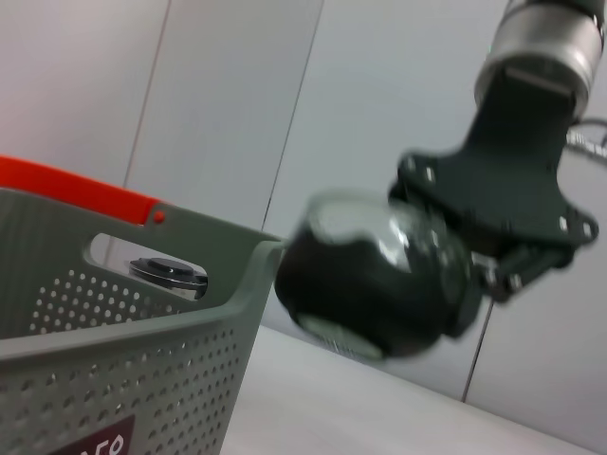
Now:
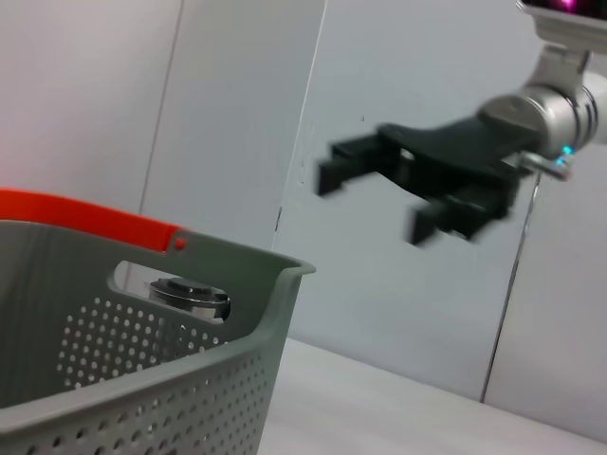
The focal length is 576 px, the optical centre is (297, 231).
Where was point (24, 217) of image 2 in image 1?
out of view
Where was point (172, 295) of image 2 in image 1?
[151, 274]
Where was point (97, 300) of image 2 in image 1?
[71, 273]
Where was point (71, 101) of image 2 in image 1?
[56, 69]
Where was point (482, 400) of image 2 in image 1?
[463, 400]
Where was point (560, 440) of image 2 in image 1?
[539, 442]
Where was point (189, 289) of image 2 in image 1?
[169, 269]
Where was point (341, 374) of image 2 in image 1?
[323, 367]
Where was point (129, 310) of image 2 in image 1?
[103, 284]
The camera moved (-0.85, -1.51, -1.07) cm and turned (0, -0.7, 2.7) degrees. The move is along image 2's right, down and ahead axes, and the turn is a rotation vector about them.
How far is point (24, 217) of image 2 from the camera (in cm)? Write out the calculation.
Same point in image 1: out of view, so can't triangulate
Depth: about 45.3 cm
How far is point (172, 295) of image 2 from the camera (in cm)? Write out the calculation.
Same point in image 1: (151, 274)
Lens distortion: small
Corrected for the turn = (151, 274) rotated by (0, 0.7, -2.7) degrees = (161, 281)
Shift in y = 281 - 295 = -14 px
Pixels from centre = 281 - 231 = 50 px
Depth = (focal length * move down - pixels from centre * move ahead) / shift = (576 * (-1.51) - 50 * (-1.07)) / (-14) = (-869.76 - (-53.5)) / (-14) = -816.26 / (-14) = 58.3 cm
